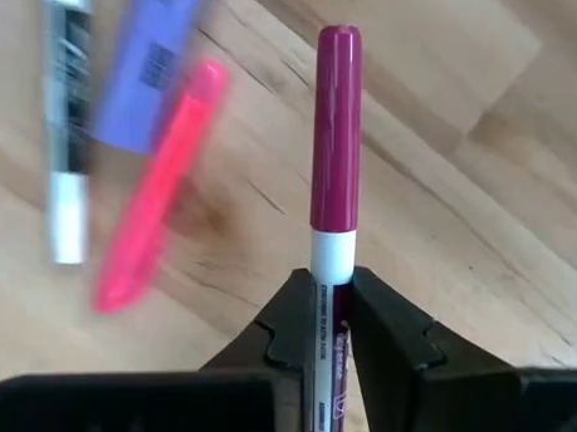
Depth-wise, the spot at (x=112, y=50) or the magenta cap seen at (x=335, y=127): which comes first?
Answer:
The magenta cap seen at (x=335, y=127) is in front.
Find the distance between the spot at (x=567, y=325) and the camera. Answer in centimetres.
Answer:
Around 13.5 cm.
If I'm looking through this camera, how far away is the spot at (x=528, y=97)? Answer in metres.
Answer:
It's about 0.122 m away.
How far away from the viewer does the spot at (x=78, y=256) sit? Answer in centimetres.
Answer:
Roughly 13.7 cm from the viewpoint.
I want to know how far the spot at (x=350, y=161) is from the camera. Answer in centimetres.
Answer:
The camera is 9.3 cm from the spot at (x=350, y=161).
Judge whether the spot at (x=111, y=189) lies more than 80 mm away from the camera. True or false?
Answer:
True
